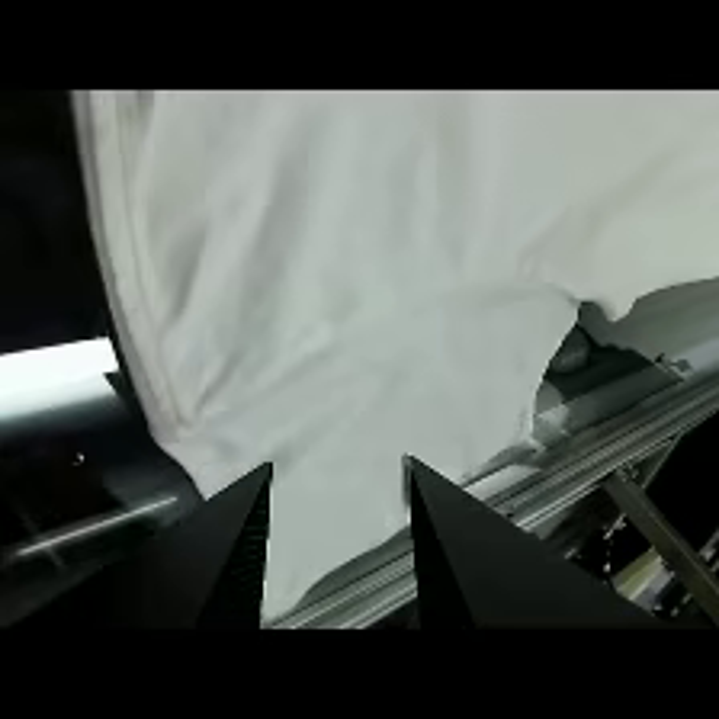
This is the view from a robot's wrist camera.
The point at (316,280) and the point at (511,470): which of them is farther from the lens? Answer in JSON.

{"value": "point at (511,470)"}

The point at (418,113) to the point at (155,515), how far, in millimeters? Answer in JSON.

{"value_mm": 171}

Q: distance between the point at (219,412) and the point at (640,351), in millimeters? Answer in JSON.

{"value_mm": 400}

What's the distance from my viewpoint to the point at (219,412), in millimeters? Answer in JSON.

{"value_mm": 251}

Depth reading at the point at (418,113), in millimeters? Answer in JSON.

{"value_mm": 238}

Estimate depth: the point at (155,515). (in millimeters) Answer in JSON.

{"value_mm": 290}

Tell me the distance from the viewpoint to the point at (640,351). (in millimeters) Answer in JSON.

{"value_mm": 556}

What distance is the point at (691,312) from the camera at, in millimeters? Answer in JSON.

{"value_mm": 585}

